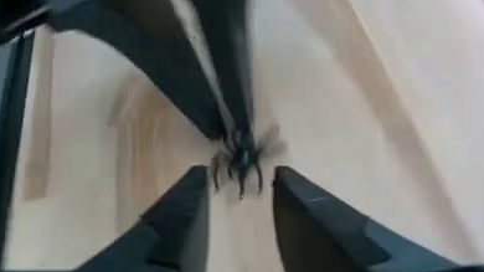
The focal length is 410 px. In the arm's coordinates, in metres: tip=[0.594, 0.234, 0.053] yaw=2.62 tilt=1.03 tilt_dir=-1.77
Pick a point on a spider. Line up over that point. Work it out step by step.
Spider: at (242, 153)
Where the gripper would land: (297, 236)
Error right in the picture ≈ -0.018 m
Error up in the picture ≈ 0.035 m
Picture right, in the arm's axes = (cos(yaw), sin(yaw)) = (cos(2.62), sin(2.62)) = (-0.867, 0.498)
Picture up, in the arm's axes = (-sin(yaw), cos(yaw)) = (-0.498, -0.867)
Move = error right * picture right + error up * picture up = -0.018 * (-0.867, 0.498) + 0.035 * (-0.498, -0.867) = (-0.002, -0.039) m
New position = tip + move = (0.594, 0.234) + (-0.002, -0.039) = (0.592, 0.195) m
Length of the move = sqrt((-0.002)^2 + (-0.039)^2) = 0.039 m
Lined up to begin with (within 0.02 m)? 0.039 >= 0.02, so no
